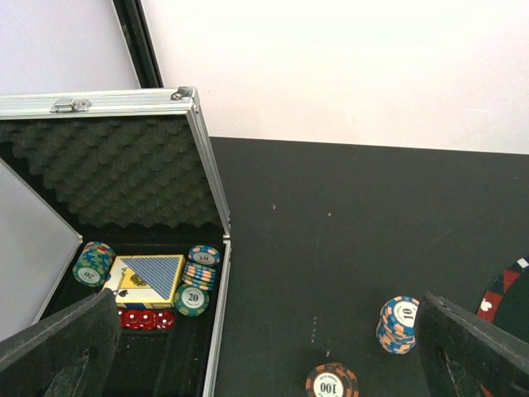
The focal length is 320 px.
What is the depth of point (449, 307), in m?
0.08
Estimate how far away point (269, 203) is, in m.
0.51
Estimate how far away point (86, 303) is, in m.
0.08
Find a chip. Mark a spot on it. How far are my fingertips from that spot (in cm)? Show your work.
Where the fingertips would meet: pixel (267, 312), depth ≈ 9.6 cm
Chip: pixel (331, 380), depth ≈ 29.3 cm
Forward = object depth - fingertip depth = 29.3 - 9.6 = 19.7 cm
Right of the fingertips ≈ 6.0 cm
Down from the fingertips ≈ 13.1 cm
Total distance = √(forward² + right² + down²) = √(19.7² + 6.0² + 13.1²) = 24.4 cm
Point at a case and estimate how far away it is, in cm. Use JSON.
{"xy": [114, 167], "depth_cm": 33.2}
